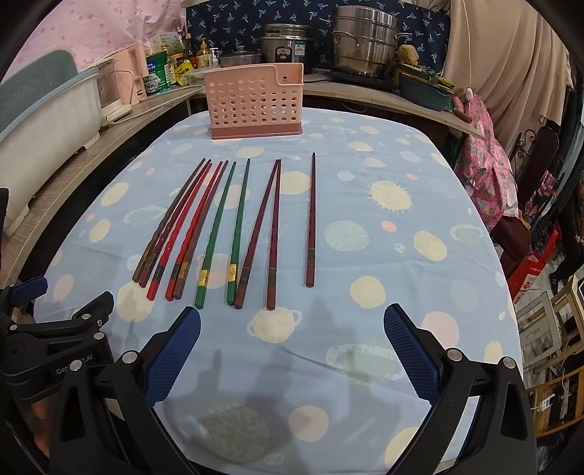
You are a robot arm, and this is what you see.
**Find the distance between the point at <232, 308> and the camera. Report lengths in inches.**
The camera is 7.5 inches from the point at <232, 308>.

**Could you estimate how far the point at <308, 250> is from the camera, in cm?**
Around 22.9 centimeters.

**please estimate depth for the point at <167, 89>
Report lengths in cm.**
Maybe 67.1 centimeters.

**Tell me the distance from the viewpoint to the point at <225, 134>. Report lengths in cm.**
Around 40.4 centimeters.

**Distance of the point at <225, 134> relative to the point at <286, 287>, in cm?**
Best guess: 35.6 centimeters.

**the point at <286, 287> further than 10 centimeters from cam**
yes

